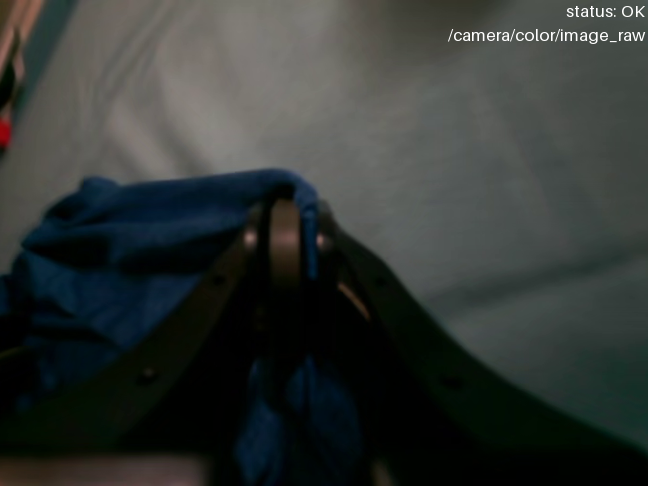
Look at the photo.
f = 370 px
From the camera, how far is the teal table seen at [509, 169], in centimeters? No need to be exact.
12
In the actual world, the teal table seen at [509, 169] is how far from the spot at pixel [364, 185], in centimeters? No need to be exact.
5
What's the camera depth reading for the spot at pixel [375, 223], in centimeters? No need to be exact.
15
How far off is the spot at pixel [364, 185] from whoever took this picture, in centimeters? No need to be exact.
15
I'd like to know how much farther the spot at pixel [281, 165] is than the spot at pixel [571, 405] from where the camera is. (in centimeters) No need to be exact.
7
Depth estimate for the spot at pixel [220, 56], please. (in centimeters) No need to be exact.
21
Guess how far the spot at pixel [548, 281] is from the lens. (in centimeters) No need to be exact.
11
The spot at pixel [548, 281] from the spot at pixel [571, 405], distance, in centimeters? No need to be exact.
4
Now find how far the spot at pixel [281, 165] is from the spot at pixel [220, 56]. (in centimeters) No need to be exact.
9
